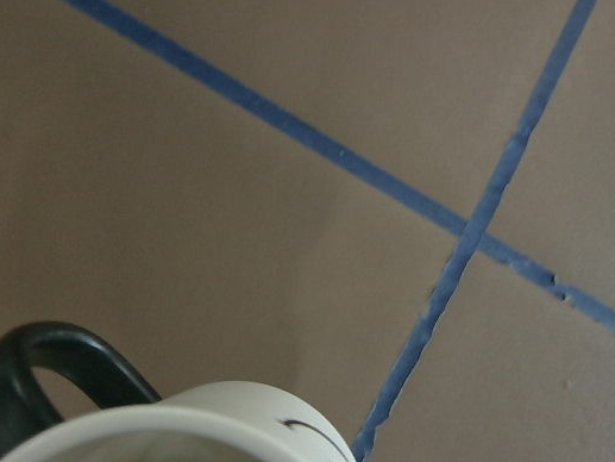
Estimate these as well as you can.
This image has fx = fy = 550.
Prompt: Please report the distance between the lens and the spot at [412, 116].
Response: It's about 26.4 cm away.

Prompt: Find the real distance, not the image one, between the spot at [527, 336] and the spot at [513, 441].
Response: Around 5.1 cm.

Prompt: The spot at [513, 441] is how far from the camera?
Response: I'd estimate 26.4 cm.

